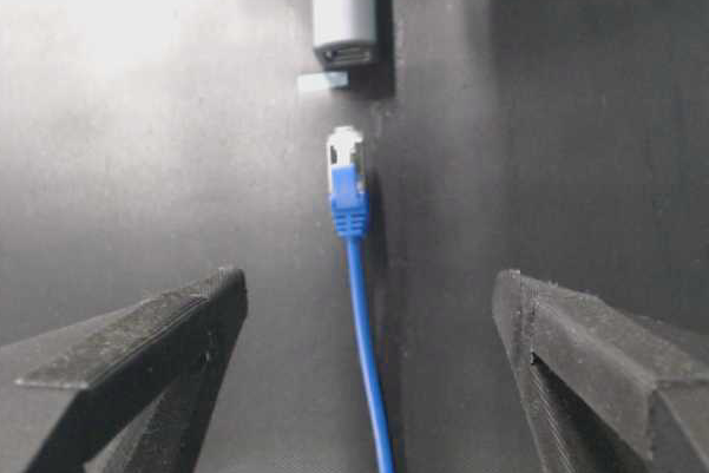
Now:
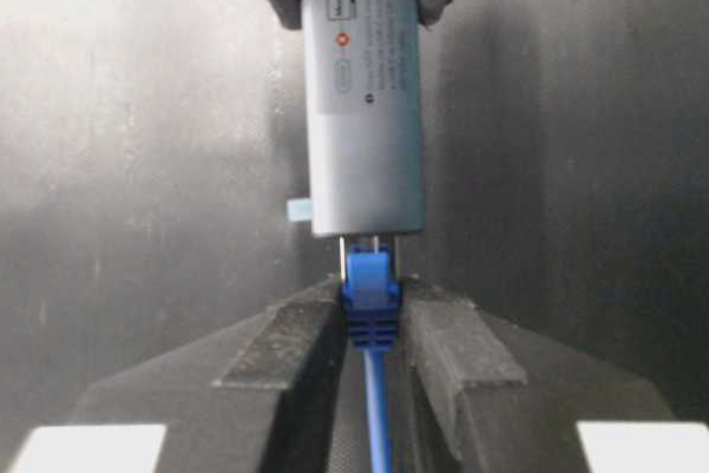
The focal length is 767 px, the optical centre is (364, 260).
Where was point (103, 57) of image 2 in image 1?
out of view
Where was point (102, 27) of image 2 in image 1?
out of view
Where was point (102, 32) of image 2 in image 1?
out of view
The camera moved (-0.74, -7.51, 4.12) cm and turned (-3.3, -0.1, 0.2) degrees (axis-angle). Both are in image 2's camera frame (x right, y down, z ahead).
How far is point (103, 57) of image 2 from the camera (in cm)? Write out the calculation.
Same point in image 1: out of view, so can't triangulate
Depth ~ 23.8 cm
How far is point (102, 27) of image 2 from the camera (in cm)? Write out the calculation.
Same point in image 1: out of view, so can't triangulate
Depth ~ 23.9 cm
